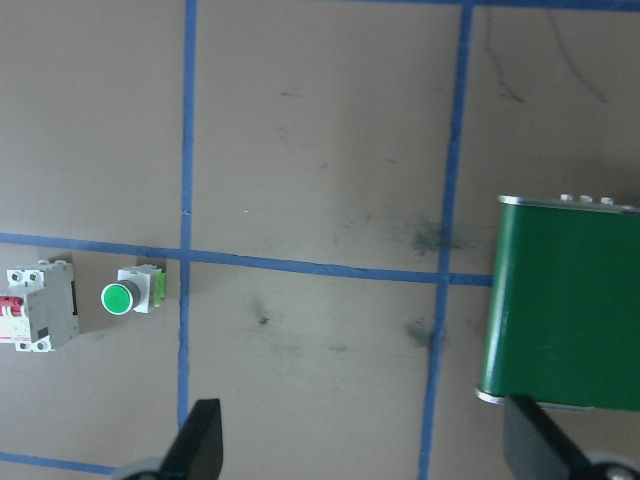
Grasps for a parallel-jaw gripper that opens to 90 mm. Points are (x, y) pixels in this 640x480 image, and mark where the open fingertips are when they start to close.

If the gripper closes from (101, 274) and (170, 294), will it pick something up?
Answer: Yes

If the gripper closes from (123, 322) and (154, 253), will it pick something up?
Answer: Yes

